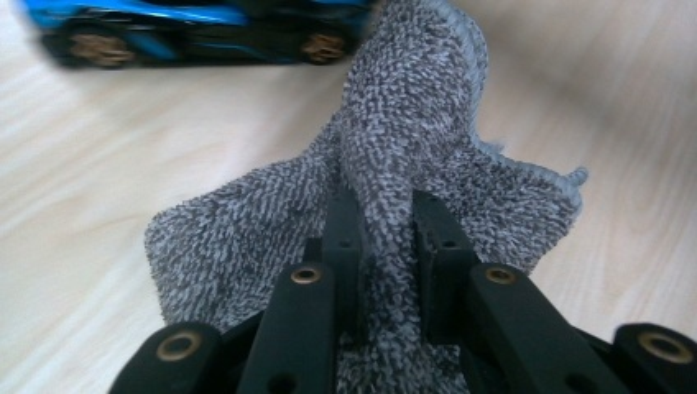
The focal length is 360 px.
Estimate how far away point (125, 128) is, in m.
0.14
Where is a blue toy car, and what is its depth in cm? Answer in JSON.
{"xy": [106, 33], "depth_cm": 13.4}
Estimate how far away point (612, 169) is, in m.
0.18
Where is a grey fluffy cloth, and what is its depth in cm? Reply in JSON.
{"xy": [398, 143], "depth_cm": 8.8}
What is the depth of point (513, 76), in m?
0.19
